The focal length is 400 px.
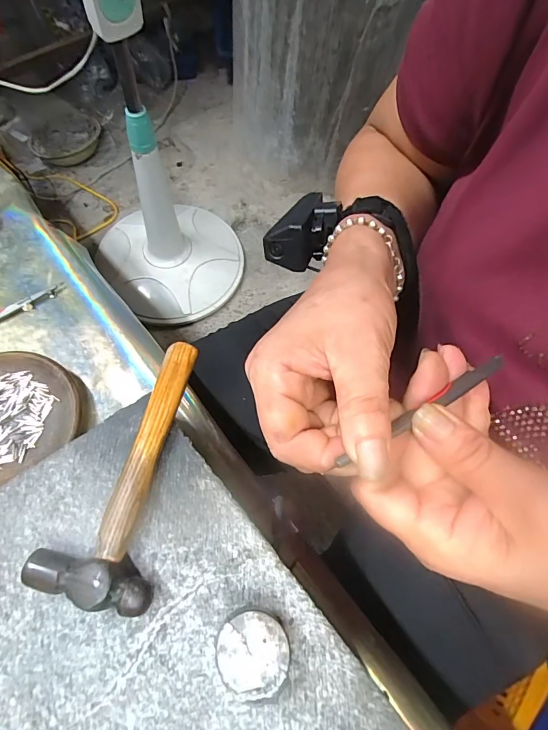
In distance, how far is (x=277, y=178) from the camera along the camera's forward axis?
1112 millimetres

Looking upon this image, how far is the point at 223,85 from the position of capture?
1.38m

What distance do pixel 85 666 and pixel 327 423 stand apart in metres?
0.17

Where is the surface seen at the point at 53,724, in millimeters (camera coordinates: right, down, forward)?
(-104, 169, 180)

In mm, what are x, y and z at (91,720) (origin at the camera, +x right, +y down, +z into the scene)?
(-87, 168, 183)

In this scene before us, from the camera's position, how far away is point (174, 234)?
95.1cm

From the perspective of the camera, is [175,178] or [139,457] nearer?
[139,457]

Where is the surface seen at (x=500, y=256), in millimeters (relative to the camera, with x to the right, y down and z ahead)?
(108, -52, 200)

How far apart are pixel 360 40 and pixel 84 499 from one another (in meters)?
0.94

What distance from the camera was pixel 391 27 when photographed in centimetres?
76.9

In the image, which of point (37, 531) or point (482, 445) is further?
point (37, 531)

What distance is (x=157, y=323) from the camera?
0.92m

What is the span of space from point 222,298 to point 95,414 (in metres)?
0.69

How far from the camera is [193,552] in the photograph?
8.58 inches

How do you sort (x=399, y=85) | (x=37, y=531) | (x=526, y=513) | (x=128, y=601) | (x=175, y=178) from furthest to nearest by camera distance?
(x=175, y=178)
(x=399, y=85)
(x=37, y=531)
(x=128, y=601)
(x=526, y=513)

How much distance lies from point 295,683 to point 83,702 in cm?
10.3

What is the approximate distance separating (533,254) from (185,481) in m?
0.21

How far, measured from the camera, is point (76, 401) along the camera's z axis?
29.1 centimetres

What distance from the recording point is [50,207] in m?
1.03

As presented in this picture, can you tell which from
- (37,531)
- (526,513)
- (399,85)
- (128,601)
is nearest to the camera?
(526,513)

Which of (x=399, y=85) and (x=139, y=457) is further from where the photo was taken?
(x=399, y=85)

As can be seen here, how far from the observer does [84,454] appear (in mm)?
234

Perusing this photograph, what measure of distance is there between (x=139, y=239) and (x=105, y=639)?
0.93m
